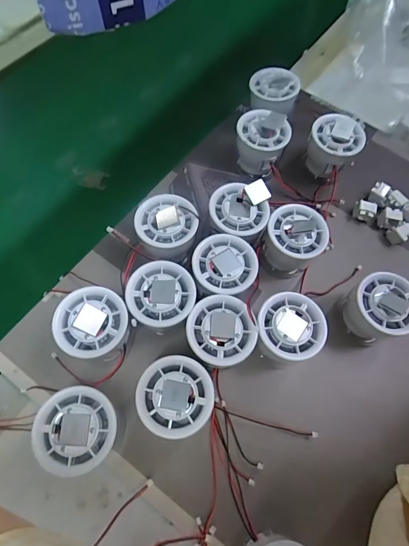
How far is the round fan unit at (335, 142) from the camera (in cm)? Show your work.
Edge pixels: (327, 113), (327, 178)
True size ≈ 7.4 cm
Size in the image = 178 − 113 = 65 px
Focal length ≈ 340 px
Distance = focal length × true size / size in the image = 340 × 7.4 / 65 = 38.7 cm
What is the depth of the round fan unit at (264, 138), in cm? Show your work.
Edge pixels: (264, 109), (264, 175)
True size ≈ 7.4 cm
Size in the image = 175 − 109 = 66 px
Distance = focal length × true size / size in the image = 340 × 7.4 / 66 = 38.1 cm
